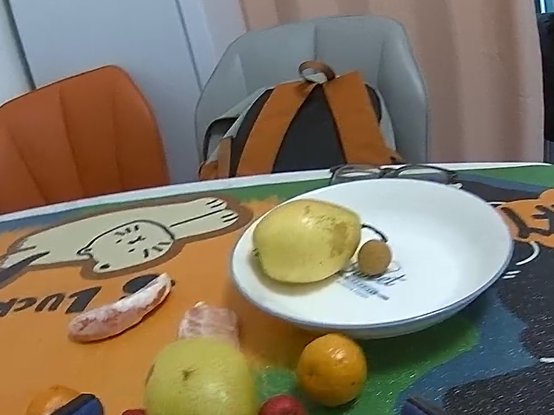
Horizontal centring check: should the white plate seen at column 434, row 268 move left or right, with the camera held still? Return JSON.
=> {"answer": "left"}
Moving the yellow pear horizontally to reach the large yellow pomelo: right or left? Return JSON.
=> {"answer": "left"}
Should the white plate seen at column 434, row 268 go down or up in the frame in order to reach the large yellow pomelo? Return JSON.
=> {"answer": "down"}
